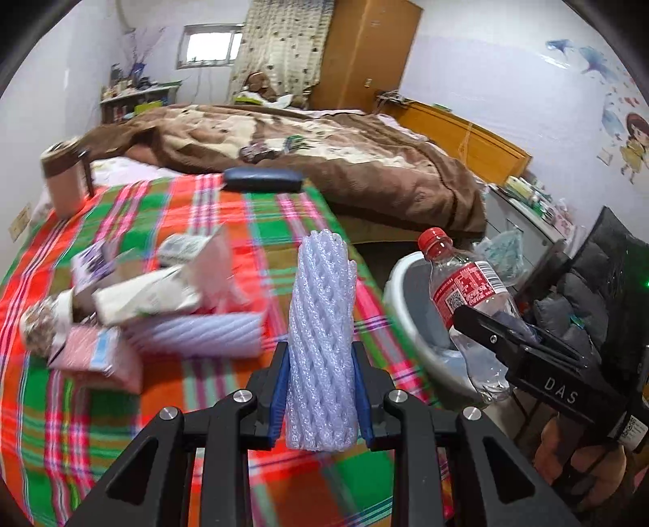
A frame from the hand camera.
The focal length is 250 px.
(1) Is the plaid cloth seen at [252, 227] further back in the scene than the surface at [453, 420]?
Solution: yes
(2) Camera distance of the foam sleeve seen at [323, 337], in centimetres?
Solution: 11.0 centimetres
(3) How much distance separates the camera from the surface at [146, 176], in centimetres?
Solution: 50.7 centimetres
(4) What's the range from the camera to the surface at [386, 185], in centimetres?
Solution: 74.5 centimetres
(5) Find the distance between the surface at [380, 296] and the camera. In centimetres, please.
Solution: 28.1 centimetres
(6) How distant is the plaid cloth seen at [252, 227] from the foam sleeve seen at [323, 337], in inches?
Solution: 9.8 inches
